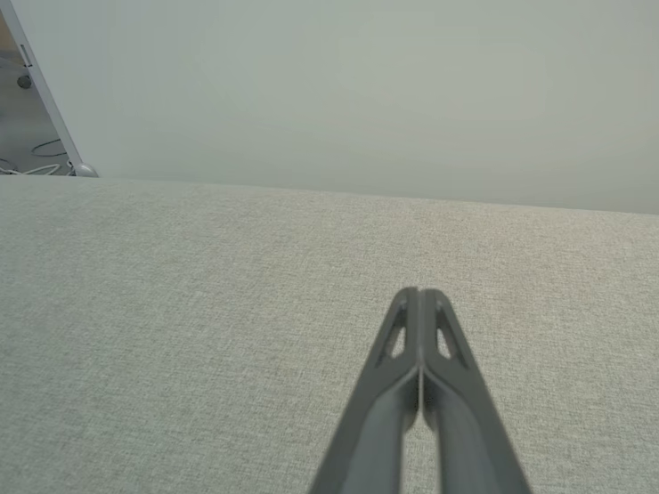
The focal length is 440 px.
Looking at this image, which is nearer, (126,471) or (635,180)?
(126,471)

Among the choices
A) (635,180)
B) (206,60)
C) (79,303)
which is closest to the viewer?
(79,303)

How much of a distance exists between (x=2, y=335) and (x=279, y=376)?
201 mm

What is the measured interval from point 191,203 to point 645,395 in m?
0.426

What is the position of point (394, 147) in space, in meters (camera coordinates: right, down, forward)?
(0.097, -0.149, 0.649)

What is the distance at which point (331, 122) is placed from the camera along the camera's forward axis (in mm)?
667

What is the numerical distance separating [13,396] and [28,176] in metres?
0.406

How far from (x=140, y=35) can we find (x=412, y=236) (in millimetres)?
568

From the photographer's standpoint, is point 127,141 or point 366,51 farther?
point 127,141

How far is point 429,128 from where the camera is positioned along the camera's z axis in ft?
2.009

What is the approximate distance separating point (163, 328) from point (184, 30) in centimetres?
52.4

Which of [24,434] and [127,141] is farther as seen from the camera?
[127,141]

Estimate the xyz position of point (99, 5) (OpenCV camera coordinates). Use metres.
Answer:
(-0.335, -0.356, 0.704)

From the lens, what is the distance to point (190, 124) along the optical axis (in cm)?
76.7

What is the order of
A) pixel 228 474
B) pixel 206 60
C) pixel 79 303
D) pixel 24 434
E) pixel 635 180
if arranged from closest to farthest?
pixel 228 474 < pixel 24 434 < pixel 79 303 < pixel 635 180 < pixel 206 60

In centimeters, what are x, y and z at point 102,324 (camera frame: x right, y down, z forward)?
(-15.1, 5.3, 32.1)

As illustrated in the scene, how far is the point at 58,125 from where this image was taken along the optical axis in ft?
2.891

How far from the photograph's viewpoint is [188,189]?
20.34 inches

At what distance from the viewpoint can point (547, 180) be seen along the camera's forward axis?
0.588 meters

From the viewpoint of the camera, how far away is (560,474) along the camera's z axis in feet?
0.641

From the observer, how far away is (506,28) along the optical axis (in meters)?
0.505

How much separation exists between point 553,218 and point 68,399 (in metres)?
0.410

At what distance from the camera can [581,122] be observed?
0.529 metres
